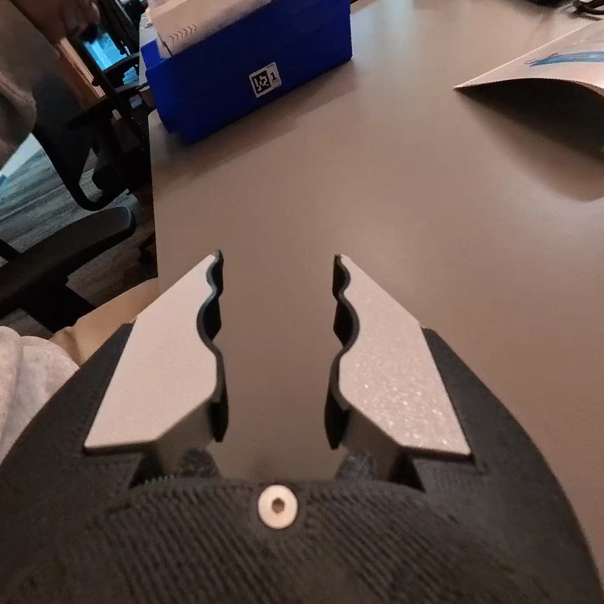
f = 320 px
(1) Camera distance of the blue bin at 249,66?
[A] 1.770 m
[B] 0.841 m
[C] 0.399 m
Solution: [C]
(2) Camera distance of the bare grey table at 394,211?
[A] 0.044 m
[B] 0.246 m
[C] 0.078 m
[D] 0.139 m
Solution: [B]
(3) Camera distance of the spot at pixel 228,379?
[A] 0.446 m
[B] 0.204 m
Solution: [B]
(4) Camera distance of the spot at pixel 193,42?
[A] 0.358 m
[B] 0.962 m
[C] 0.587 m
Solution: [A]
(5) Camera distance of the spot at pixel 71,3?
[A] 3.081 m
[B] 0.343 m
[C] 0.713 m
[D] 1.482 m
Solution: [B]
